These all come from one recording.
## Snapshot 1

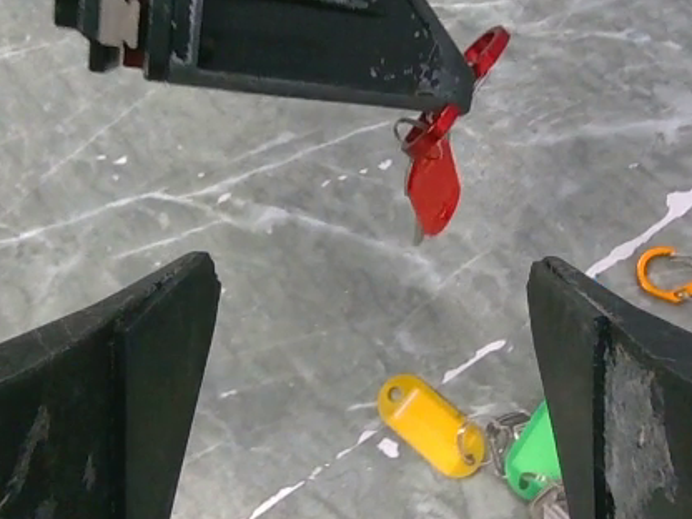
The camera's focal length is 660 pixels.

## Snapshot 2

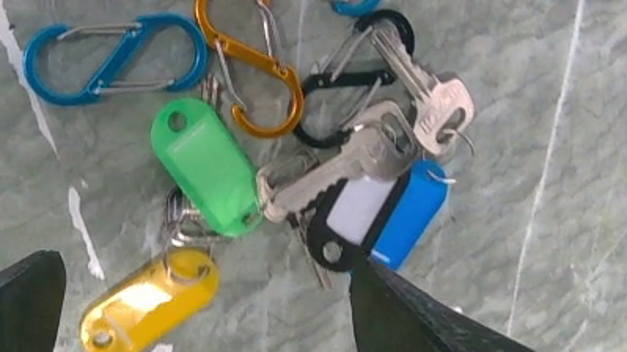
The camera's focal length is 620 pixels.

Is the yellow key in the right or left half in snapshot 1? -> Right
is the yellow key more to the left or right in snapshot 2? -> Left
